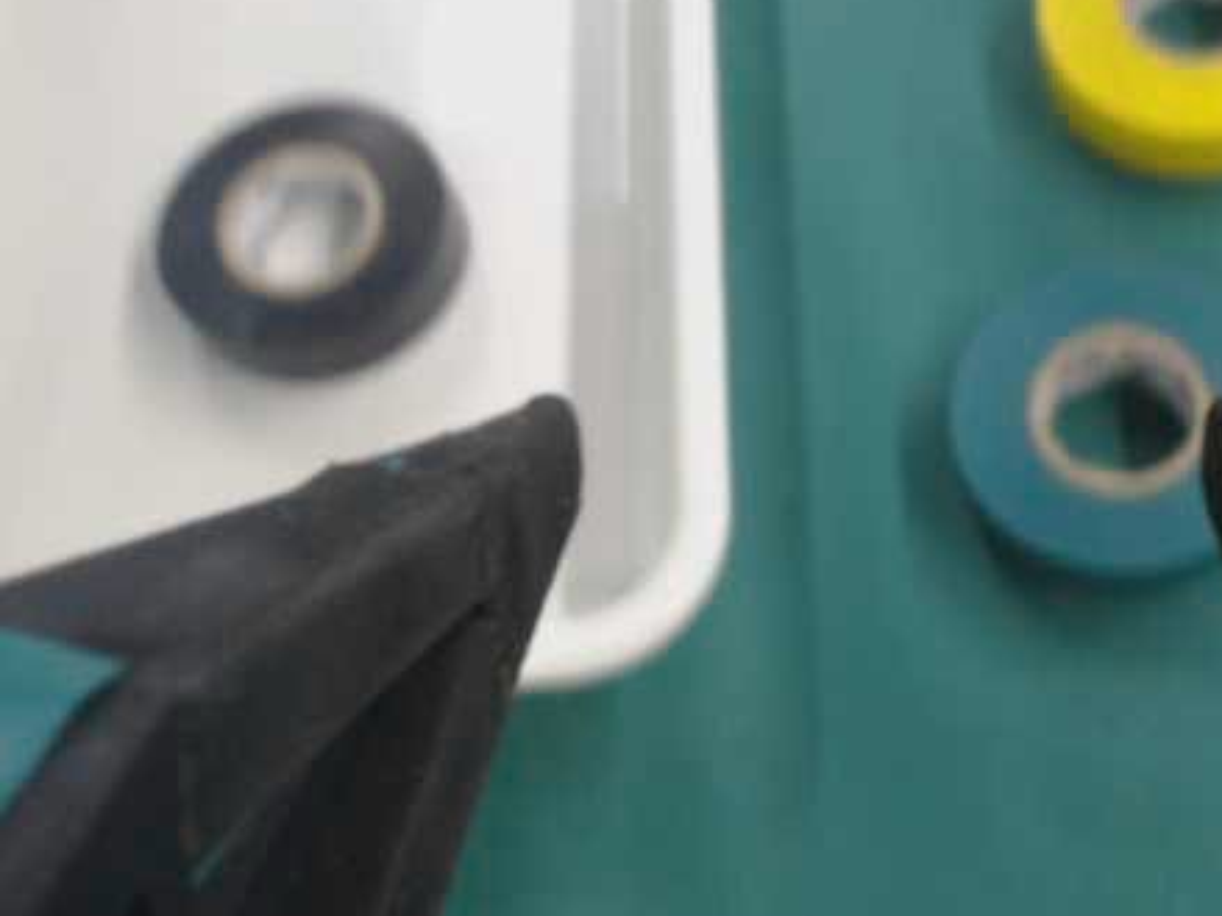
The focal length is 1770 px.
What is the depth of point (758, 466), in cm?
38.7
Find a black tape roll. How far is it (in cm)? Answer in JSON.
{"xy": [354, 157], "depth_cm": 40.3}
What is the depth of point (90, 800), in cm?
8.8
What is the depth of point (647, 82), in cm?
41.2
